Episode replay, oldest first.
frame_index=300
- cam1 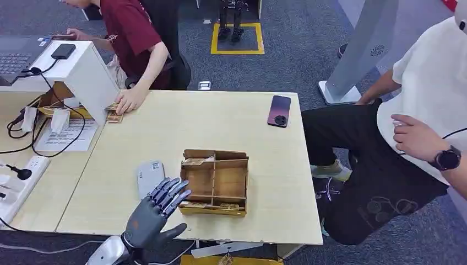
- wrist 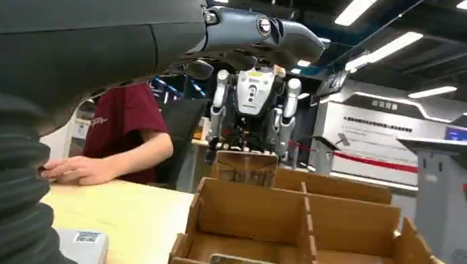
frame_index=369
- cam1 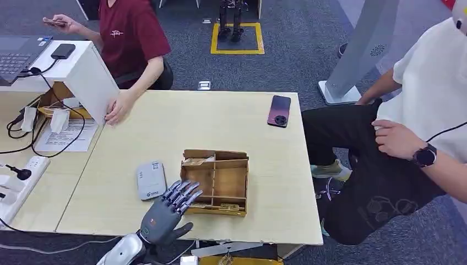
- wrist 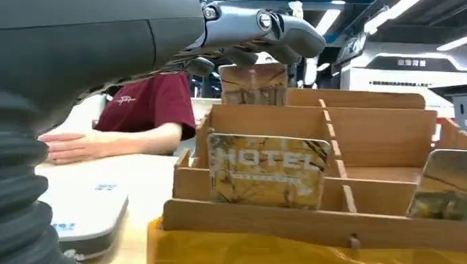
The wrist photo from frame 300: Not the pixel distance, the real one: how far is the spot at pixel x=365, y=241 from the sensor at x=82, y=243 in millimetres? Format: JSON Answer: {"estimate_mm": 283}
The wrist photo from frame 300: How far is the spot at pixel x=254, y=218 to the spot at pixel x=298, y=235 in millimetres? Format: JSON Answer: {"estimate_mm": 45}
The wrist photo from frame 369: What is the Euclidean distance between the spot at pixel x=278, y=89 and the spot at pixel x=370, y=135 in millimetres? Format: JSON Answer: {"estimate_mm": 89}
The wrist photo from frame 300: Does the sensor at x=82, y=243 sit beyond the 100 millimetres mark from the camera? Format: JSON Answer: {"estimate": true}
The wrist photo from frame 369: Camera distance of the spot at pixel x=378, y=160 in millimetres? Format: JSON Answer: {"estimate_mm": 251}
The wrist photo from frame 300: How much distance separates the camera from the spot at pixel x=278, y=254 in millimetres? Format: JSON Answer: {"estimate_mm": 262}
